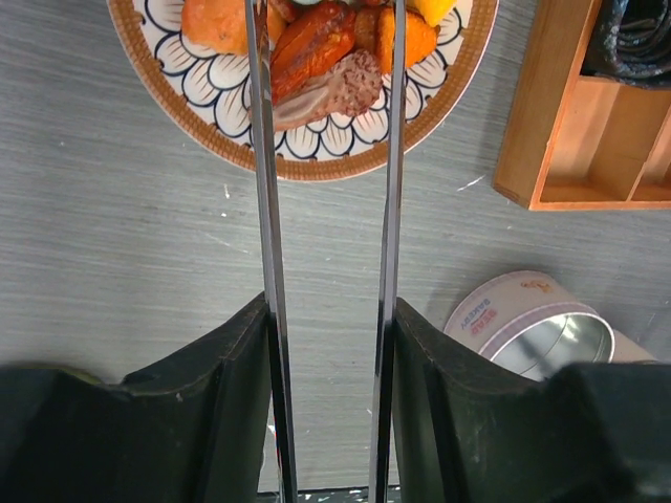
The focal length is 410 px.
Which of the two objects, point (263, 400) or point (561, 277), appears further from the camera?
point (561, 277)

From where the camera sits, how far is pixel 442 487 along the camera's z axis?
0.237 feet

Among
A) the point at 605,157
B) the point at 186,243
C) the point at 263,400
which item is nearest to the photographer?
the point at 263,400

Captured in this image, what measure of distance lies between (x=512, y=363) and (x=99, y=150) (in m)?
0.420

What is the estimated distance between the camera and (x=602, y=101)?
1.031 ft

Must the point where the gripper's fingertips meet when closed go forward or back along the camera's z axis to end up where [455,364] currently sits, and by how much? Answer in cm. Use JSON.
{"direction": "back", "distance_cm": 6.7}

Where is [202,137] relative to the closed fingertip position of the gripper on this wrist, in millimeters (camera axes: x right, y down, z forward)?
(-72, -82, 80)

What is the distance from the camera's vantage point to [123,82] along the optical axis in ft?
0.787

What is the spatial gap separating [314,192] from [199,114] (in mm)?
97

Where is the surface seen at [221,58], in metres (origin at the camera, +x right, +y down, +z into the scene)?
(-0.066, -0.113, 0.237)

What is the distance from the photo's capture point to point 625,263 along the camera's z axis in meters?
0.409

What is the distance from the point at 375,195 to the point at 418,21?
0.123 metres

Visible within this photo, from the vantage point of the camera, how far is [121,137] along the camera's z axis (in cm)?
25.4

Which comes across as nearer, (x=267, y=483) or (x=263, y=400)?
(x=263, y=400)

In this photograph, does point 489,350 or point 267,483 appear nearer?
point 489,350

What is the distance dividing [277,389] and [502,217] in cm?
28.3

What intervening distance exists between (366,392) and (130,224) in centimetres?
26.6

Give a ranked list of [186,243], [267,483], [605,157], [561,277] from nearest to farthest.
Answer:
1. [186,243]
2. [605,157]
3. [561,277]
4. [267,483]

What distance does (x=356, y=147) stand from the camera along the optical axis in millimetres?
263

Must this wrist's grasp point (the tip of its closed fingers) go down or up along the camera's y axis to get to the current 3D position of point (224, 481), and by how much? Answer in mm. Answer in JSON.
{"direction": "down", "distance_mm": 27}

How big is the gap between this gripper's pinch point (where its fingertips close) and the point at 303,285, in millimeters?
186

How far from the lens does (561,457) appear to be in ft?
0.125

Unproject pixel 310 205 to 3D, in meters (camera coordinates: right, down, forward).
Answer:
(-0.019, -0.035, 0.304)

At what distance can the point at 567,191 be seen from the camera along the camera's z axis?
0.322 metres

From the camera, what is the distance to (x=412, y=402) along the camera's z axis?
0.290 ft

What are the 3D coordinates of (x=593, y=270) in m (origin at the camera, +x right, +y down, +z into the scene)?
(0.255, 0.017, 0.403)

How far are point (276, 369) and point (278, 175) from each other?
14.7 cm
